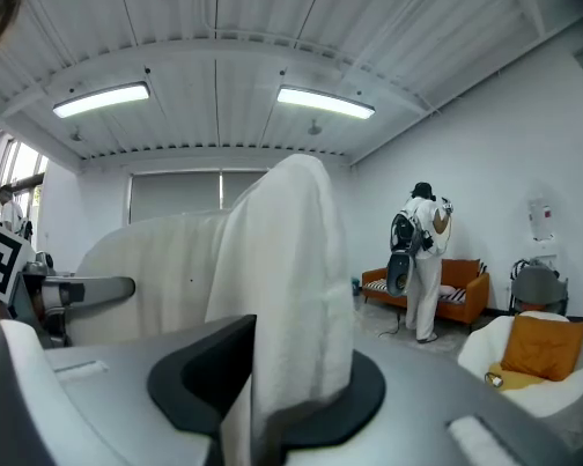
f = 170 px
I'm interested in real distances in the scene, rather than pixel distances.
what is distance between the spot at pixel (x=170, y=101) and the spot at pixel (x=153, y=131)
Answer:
2.3 feet
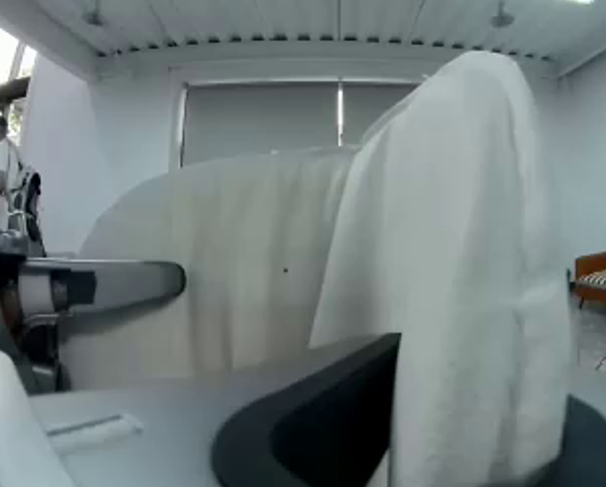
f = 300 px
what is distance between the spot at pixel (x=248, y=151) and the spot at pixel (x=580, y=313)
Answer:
12.1 feet
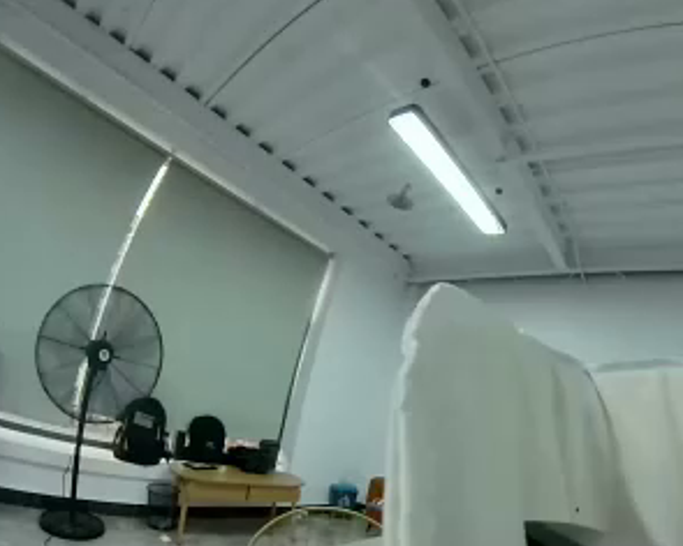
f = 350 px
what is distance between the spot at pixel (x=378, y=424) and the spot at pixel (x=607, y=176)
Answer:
10.5 feet
